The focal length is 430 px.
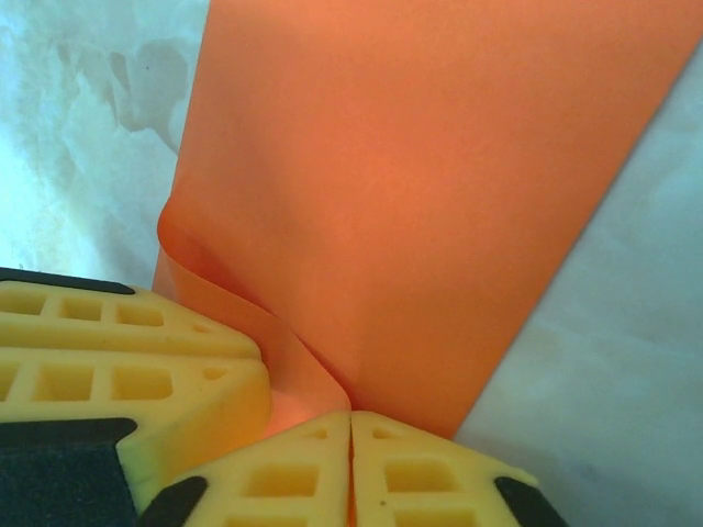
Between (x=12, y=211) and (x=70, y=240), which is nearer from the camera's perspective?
(x=70, y=240)

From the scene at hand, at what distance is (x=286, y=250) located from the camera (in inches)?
3.86

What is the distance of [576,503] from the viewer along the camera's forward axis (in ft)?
0.231

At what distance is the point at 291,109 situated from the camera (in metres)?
0.092

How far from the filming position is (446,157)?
7.5 centimetres

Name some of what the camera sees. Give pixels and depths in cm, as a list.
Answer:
- sheet (439, 198): 7.6 cm

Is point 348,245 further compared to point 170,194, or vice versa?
point 170,194

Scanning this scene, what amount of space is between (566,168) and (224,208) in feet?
0.253

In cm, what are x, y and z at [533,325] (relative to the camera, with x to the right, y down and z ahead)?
(3.0, 0.9, 7.1)

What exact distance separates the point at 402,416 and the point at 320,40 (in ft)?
0.252

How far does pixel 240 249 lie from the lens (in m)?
0.107

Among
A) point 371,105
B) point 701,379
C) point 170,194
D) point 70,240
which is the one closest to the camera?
point 701,379

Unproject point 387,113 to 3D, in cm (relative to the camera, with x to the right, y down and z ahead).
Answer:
(0.7, -2.9, 8.0)

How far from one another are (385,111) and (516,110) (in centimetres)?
2.4

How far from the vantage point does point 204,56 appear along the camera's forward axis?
0.346 ft

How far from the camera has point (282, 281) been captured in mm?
100

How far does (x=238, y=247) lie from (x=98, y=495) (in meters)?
0.060

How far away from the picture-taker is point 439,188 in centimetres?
7.6
